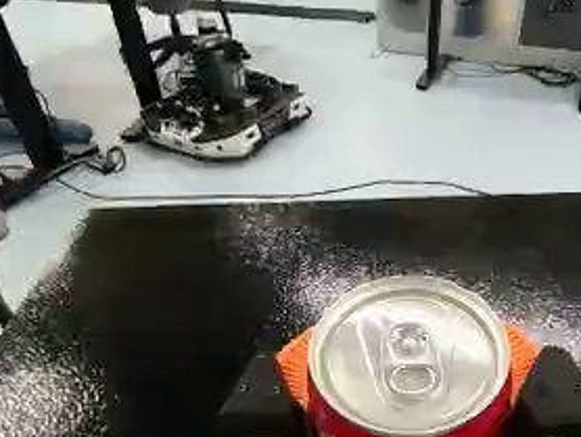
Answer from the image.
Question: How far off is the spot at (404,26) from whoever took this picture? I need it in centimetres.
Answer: about 318.1cm

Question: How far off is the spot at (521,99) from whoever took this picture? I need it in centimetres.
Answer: about 256.4cm

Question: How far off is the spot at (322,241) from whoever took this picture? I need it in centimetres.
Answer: about 36.8cm

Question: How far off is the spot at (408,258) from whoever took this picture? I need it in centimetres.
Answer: about 34.0cm

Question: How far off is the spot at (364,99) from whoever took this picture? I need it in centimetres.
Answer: about 267.0cm

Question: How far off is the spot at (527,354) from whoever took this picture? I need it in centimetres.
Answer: about 14.4cm

